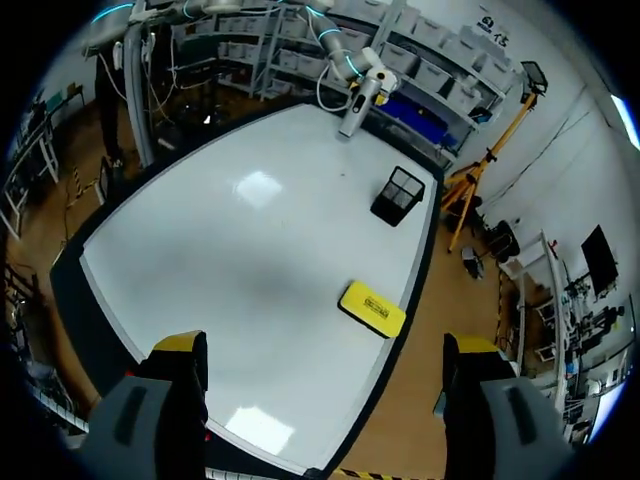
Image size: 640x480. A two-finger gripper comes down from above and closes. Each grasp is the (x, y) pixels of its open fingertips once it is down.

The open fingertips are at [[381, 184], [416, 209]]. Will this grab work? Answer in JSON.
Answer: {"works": true}

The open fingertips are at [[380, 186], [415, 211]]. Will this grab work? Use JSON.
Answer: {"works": true}

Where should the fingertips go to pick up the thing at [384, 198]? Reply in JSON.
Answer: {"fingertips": [[386, 178], [418, 204]]}

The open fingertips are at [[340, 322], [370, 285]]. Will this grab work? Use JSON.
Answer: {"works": true}

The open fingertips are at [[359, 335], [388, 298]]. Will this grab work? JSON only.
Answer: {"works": true}

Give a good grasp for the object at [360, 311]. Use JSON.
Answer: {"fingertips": [[369, 343], [388, 298]]}

